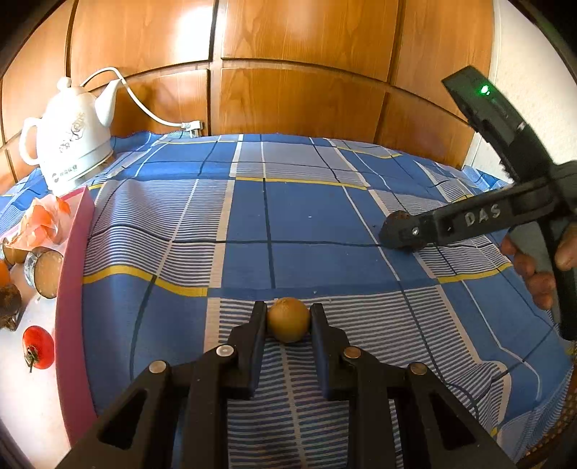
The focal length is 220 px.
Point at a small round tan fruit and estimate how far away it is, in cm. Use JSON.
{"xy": [288, 319], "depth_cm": 10.4}
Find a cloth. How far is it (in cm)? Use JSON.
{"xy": [307, 216], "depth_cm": 20.4}
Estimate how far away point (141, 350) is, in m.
0.08
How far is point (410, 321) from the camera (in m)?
0.13
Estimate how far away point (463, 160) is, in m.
0.52
